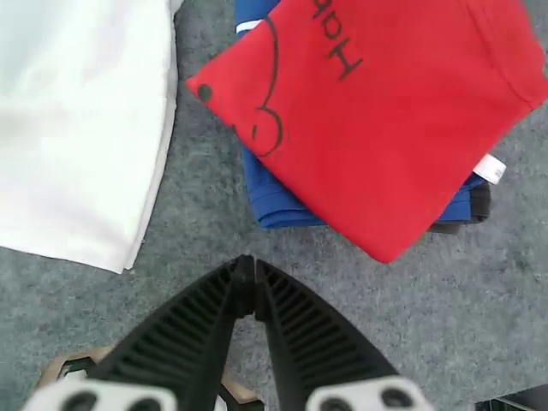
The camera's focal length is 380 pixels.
Prompt: Across, is the small white tag bigger than 2.8 cm?
Response: No

Prompt: How far from the camera would you say the small white tag is? [cm] Use a full sentence.
Response: The z-distance from the camera to the small white tag is 22.2 cm.

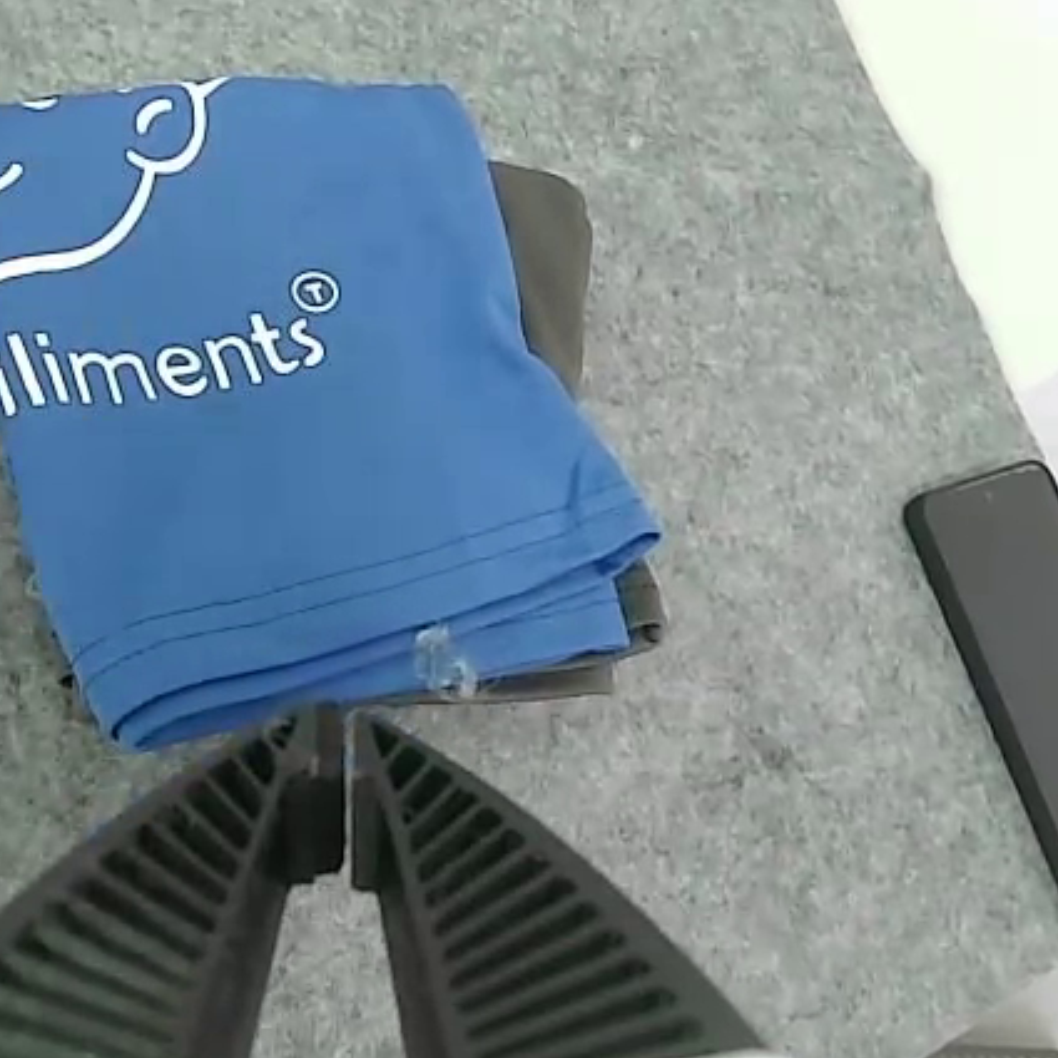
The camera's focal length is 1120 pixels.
Prompt: Across, is the blue shirt bigger than 10 cm?
Response: Yes

Prompt: How far from the camera would you say the blue shirt is? [cm] Use a full sentence.
Response: The z-distance from the camera to the blue shirt is 28.2 cm.

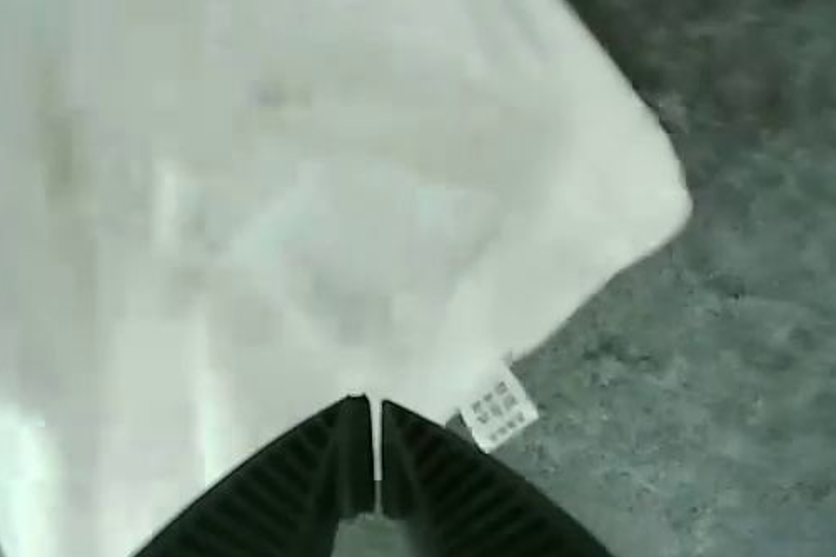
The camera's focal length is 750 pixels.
Prompt: How far from the camera would you say the small tag is? [cm] Use a full sentence.
Response: The z-distance from the camera to the small tag is 17.7 cm.

